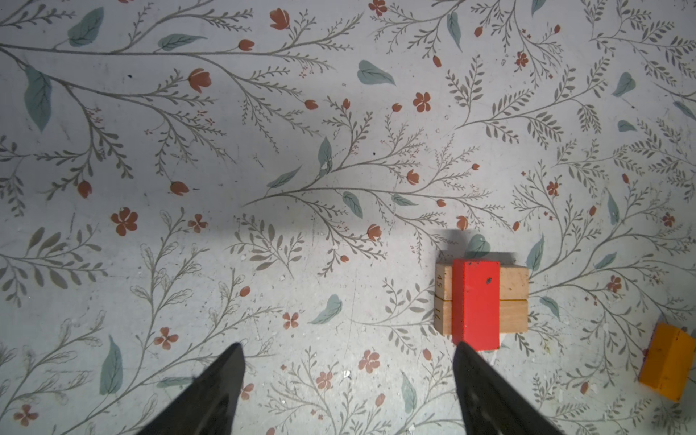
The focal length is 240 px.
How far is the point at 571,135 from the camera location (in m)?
0.230

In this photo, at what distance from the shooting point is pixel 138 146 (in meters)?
0.169

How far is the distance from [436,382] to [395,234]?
117 millimetres

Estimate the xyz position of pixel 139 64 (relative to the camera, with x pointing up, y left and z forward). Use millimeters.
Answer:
(100, 146, 171)

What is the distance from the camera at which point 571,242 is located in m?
0.225

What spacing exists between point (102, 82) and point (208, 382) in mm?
205

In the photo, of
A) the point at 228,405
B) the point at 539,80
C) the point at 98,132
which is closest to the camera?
the point at 228,405

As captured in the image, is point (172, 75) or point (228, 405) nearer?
point (228, 405)

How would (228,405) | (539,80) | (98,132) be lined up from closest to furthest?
1. (228,405)
2. (98,132)
3. (539,80)

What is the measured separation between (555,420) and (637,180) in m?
0.227

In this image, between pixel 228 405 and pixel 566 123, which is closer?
pixel 228 405

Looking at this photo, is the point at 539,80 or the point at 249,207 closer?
the point at 249,207

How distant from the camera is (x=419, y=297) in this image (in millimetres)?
199

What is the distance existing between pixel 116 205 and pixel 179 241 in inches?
1.81

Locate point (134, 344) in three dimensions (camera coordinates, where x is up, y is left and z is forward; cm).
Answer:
(-8.0, 14.4, 16.4)

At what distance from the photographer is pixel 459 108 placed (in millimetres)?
211

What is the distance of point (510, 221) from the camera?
0.215 m

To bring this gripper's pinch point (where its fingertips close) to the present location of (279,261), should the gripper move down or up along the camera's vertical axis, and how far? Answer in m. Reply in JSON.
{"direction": "up", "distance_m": 0.020}

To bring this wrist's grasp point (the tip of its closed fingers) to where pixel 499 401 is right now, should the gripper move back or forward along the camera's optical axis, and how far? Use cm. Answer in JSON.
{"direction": "back", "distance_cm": 2.7}

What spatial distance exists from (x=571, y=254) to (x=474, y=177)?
0.383 feet

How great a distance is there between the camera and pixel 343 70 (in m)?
0.195

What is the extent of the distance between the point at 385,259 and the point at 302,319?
0.249 feet

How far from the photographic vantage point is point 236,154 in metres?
0.179

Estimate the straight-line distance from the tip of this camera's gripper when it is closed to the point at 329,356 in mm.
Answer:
104

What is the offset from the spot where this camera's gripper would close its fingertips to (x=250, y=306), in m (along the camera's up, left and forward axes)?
(-0.009, 0.070, 0.083)

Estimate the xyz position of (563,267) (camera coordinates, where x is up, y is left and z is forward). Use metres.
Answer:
(-0.043, -0.196, 0.223)

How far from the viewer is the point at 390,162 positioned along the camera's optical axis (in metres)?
0.199
